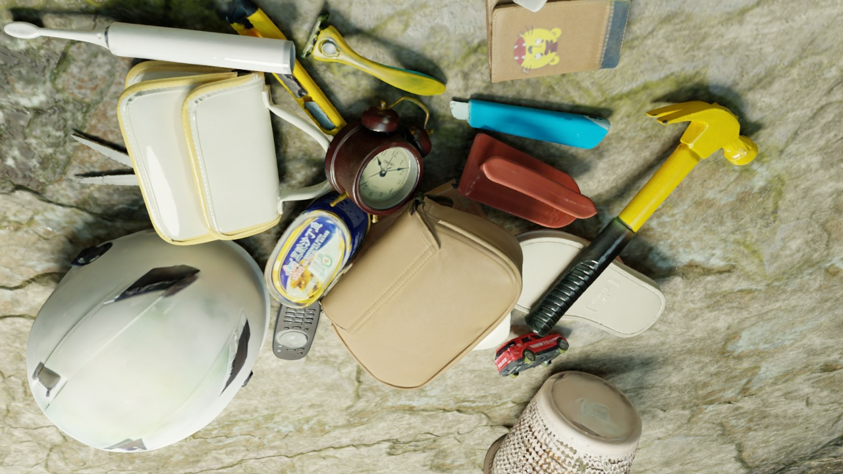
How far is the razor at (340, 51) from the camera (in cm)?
52.5
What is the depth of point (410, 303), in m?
0.564
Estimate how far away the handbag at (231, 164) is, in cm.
54.4
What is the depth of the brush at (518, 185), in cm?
60.4
